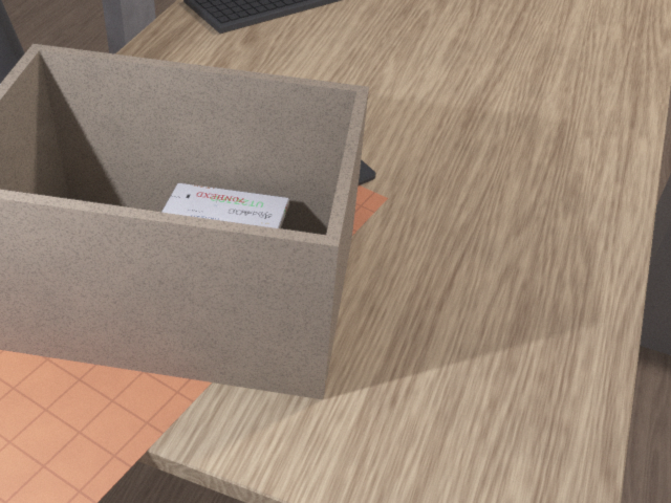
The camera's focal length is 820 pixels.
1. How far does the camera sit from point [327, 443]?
about 0.817 metres
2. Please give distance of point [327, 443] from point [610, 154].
about 0.662 metres
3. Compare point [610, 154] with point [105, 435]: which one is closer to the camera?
point [105, 435]
